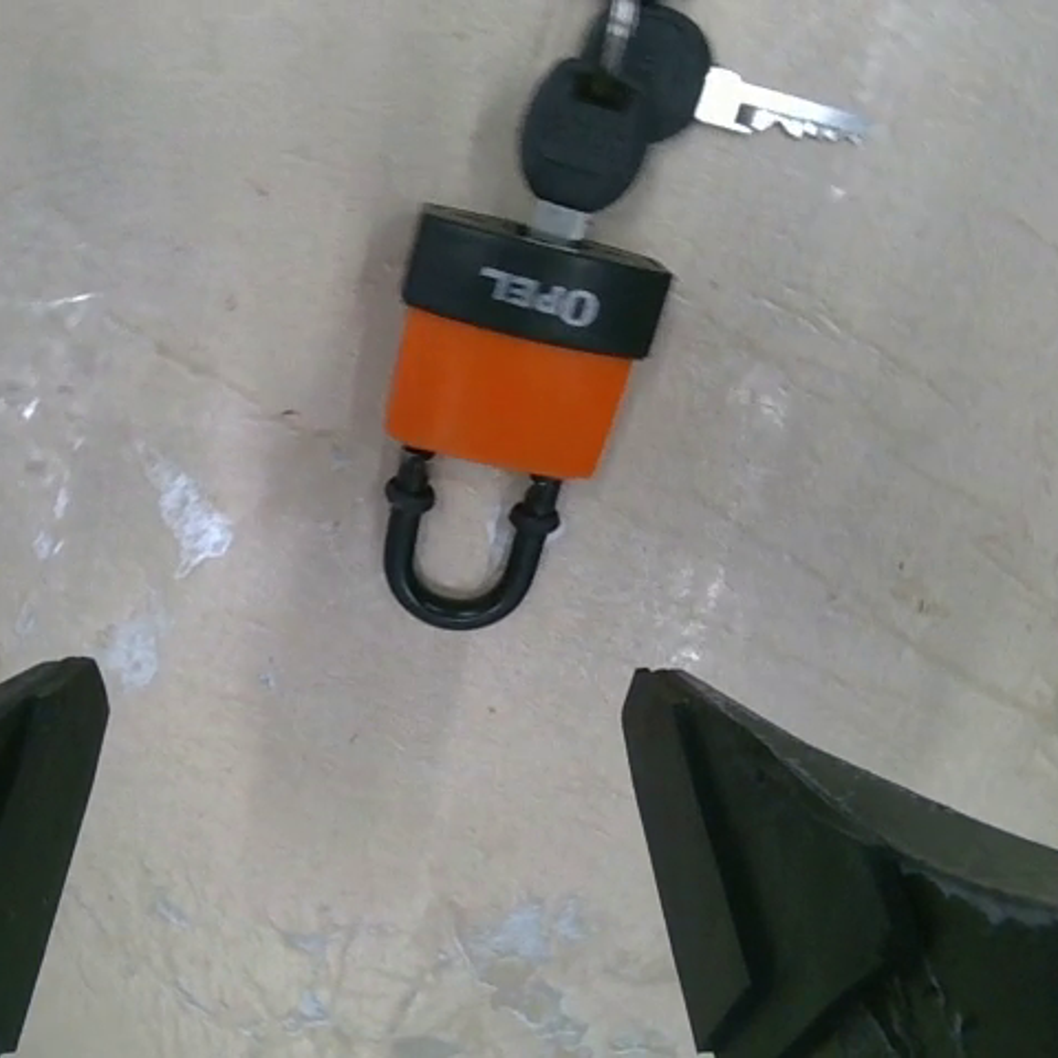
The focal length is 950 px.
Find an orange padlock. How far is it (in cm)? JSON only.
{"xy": [532, 309], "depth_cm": 16.4}
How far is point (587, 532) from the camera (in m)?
0.203
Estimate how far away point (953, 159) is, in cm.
17.5
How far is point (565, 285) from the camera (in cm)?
16.2
